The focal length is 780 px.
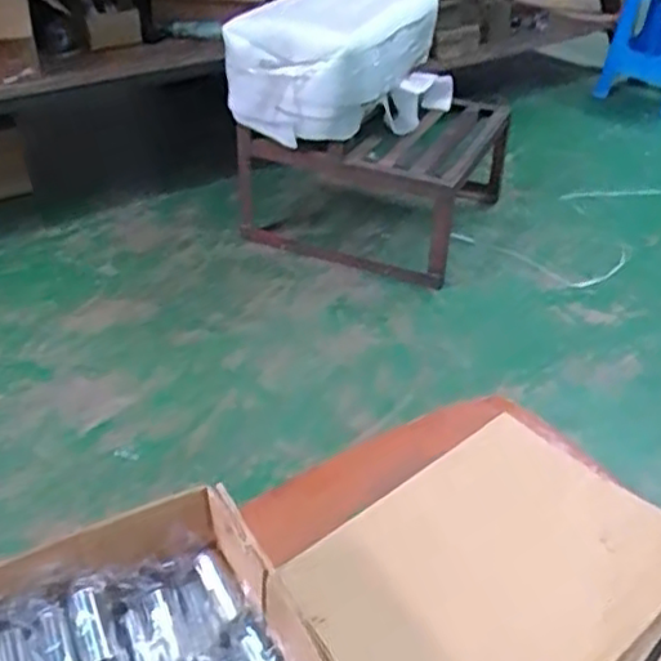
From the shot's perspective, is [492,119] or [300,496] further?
[492,119]

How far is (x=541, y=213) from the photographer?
6.830 feet

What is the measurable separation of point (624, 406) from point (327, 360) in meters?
0.57

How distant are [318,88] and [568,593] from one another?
1308 mm

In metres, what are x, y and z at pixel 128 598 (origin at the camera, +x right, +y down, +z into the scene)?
(-0.117, 0.155, 0.457)

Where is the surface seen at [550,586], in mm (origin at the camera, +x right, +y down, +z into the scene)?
(143, 167, 507)

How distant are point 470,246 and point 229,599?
5.139ft

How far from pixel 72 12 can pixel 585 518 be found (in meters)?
2.25

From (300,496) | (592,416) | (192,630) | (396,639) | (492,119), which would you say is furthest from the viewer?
(492,119)

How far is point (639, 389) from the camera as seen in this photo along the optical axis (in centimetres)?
149.3

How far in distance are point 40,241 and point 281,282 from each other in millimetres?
587

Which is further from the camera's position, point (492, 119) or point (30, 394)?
point (492, 119)

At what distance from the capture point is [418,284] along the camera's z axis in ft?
5.83

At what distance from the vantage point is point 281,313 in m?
1.67

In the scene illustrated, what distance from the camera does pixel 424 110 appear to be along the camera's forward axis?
1.91 metres

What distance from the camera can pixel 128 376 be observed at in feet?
5.07

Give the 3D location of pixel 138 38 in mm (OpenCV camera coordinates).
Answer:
(-498, -759, 2028)

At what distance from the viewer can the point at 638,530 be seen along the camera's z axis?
1.749ft

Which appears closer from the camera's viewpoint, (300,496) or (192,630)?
(192,630)

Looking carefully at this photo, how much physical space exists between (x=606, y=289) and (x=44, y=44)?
1605 mm

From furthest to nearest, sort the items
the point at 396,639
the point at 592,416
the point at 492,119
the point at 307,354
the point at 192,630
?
the point at 492,119
the point at 307,354
the point at 592,416
the point at 396,639
the point at 192,630

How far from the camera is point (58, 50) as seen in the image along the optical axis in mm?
2097

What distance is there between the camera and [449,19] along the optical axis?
255.1 cm
